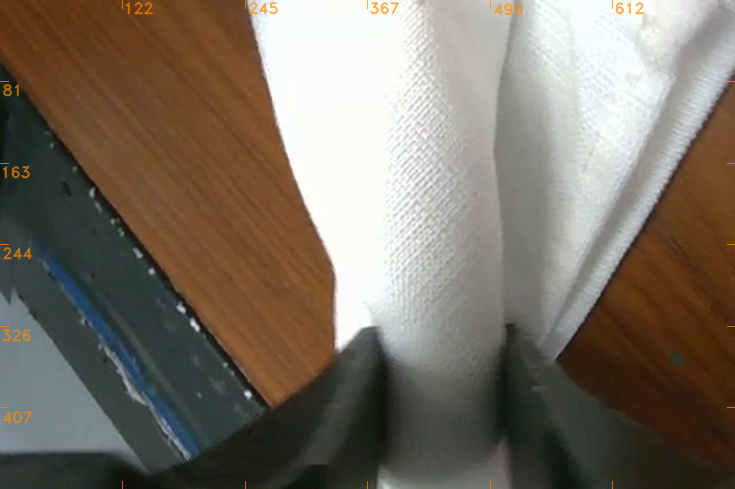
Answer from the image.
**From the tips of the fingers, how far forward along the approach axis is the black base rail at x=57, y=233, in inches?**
4.1

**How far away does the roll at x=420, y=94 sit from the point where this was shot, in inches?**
4.5

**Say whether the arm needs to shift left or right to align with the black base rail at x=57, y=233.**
left

